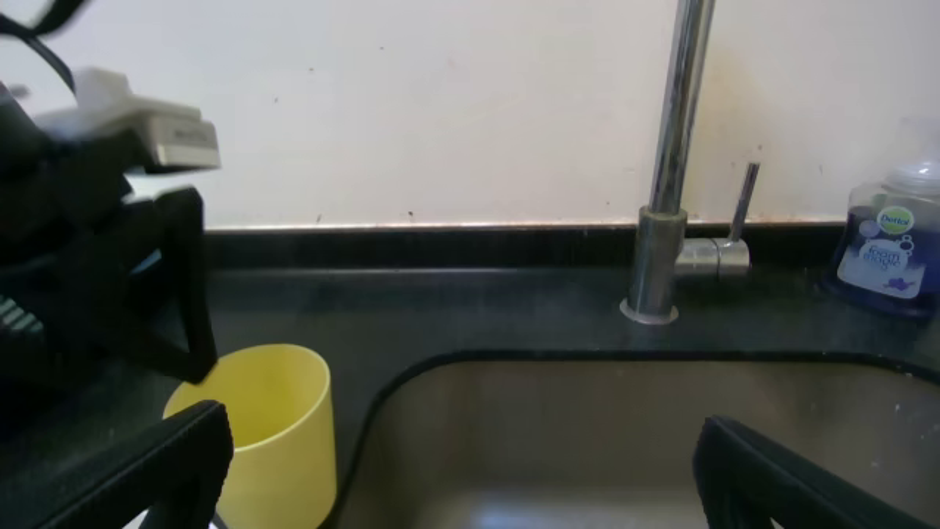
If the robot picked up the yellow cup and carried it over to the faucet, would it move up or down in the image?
Up.
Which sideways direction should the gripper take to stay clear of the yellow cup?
Right.
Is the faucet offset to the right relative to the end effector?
Yes.
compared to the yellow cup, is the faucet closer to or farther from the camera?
Farther.
